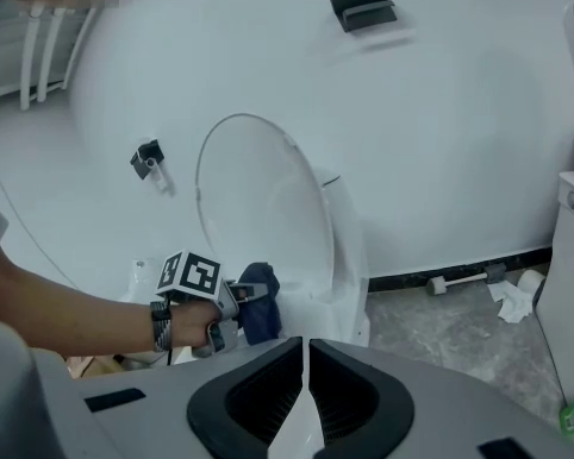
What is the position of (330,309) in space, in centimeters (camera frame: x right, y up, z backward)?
(7.4, -14.0, -28.8)

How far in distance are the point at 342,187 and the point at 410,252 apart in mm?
464

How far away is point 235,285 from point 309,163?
0.825 ft

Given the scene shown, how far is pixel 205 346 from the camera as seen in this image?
0.233m

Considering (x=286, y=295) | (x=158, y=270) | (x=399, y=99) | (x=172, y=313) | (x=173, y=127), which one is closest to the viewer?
(x=172, y=313)

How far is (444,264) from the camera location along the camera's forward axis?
0.581 m

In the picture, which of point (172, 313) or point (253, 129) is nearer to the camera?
point (172, 313)

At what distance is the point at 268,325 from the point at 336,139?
0.572 metres

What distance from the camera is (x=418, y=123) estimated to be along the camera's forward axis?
0.432m

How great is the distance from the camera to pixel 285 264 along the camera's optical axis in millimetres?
413

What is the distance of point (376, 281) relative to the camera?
723 millimetres

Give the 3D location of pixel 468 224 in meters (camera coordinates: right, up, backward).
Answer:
(0.667, 0.040, -0.480)

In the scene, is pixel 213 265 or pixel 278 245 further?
pixel 278 245

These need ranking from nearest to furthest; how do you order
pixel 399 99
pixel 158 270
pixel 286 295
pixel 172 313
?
pixel 172 313, pixel 286 295, pixel 399 99, pixel 158 270

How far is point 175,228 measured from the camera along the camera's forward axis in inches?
42.91

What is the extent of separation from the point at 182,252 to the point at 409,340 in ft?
2.377

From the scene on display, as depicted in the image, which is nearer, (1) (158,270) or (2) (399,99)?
(2) (399,99)

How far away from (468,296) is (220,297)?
867 millimetres

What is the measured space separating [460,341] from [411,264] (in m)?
0.359

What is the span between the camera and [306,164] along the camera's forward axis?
325 mm

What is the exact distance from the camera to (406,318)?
562 millimetres

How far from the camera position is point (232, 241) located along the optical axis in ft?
1.526

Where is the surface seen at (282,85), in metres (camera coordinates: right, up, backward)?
(-0.024, 0.485, -0.530)
